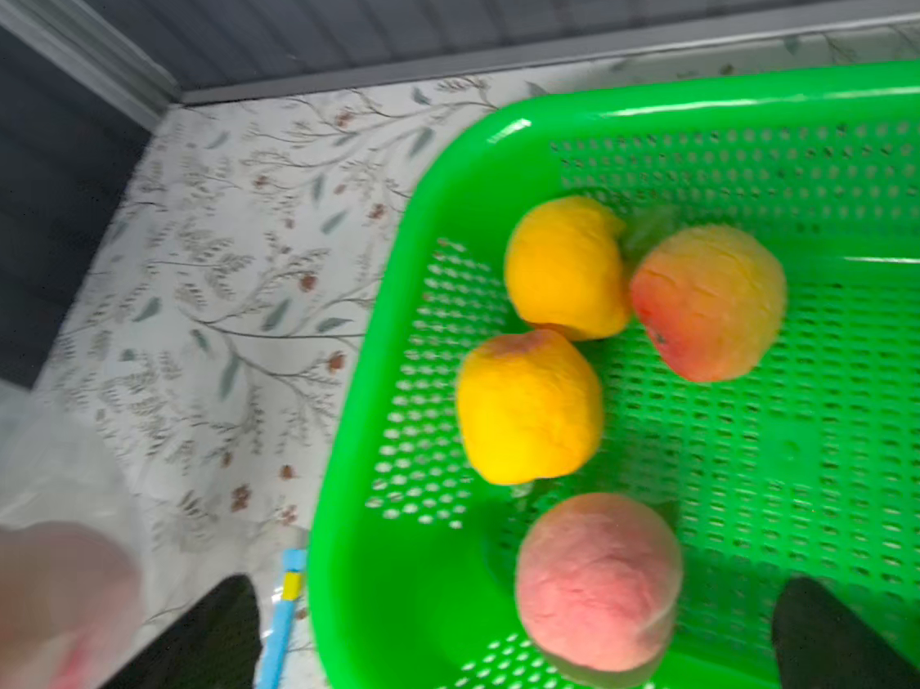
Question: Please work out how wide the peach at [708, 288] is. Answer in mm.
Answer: 60 mm

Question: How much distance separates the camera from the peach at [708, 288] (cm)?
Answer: 21.8 cm

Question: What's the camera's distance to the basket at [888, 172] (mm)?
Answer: 240 mm

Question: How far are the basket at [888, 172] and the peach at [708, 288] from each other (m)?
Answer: 0.101 m

